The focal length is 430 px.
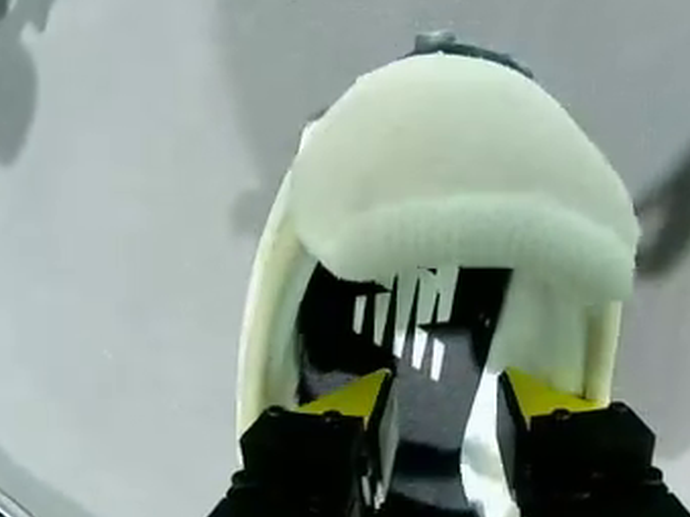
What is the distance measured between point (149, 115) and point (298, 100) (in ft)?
0.242

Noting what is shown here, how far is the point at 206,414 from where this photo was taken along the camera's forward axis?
0.206m

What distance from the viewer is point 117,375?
0.214m

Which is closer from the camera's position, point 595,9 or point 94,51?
point 595,9

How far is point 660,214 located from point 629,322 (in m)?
0.049

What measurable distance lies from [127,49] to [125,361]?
155mm

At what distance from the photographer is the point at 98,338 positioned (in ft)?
0.692

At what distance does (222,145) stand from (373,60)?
0.071 metres

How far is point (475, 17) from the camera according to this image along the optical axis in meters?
0.141

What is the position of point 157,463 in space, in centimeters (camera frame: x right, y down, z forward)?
(-12.0, 12.3, 22.5)

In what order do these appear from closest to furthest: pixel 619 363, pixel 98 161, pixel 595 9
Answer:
pixel 595 9 < pixel 619 363 < pixel 98 161

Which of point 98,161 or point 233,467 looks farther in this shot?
point 233,467

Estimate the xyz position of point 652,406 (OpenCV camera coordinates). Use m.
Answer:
(0.143, 0.077, 0.161)

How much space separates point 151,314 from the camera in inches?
7.80

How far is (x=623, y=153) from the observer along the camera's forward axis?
140mm

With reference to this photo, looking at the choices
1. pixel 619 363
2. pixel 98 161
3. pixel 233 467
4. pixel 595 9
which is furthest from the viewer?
pixel 233 467

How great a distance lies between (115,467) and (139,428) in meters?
0.058

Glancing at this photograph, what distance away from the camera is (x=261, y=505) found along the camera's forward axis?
0.071m

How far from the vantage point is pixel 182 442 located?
21.5 cm

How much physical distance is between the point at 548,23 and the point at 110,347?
26.1 cm

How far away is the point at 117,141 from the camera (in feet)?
0.600

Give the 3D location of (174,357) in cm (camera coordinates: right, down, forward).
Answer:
(-8.7, 4.9, 20.1)

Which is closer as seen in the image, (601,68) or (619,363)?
(601,68)
